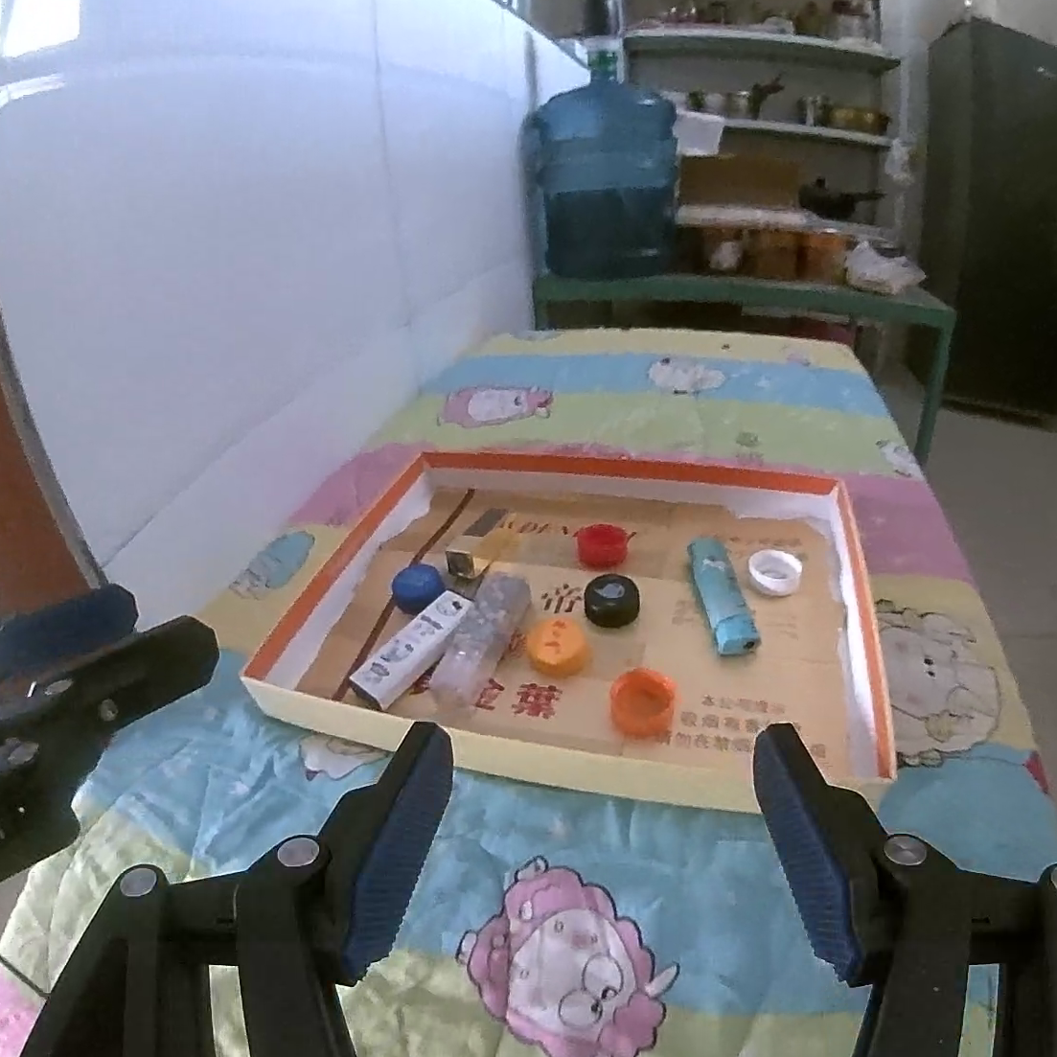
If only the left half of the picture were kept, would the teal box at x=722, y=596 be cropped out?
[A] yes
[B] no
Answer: [A]
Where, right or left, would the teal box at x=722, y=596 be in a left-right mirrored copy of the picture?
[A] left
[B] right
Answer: [A]
